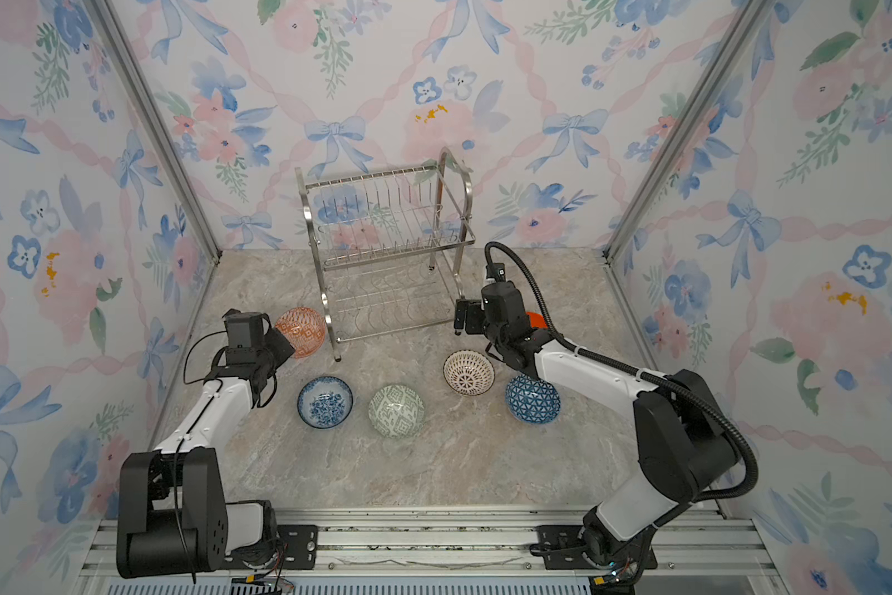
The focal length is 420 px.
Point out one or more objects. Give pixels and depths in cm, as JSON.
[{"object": "green pattern bowl", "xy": [402, 417], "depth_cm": 90.3}]
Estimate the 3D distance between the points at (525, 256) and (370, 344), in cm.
53.7
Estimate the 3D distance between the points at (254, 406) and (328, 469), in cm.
29.1
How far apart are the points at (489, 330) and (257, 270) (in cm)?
71.7
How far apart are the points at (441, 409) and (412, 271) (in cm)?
42.0
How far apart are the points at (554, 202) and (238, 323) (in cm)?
87.9
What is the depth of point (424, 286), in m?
1.146
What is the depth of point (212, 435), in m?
0.493
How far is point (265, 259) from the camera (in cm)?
121.3
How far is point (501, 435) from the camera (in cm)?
89.3
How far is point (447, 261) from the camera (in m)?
1.004
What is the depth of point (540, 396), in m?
0.920
